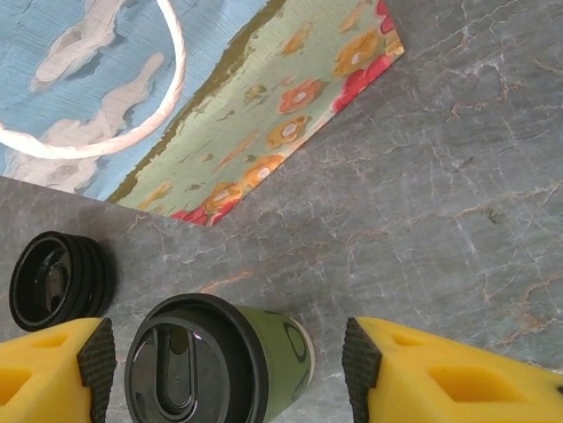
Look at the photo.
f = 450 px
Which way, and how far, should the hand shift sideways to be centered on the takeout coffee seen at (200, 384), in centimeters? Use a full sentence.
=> The left-right offset of the takeout coffee seen at (200, 384) with respect to the end effector is 1.3 cm to the left.
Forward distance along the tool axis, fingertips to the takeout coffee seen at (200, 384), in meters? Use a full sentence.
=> Along the gripper's pointing direction, the takeout coffee seen at (200, 384) lies ahead of the fingertips by 0.086 m.
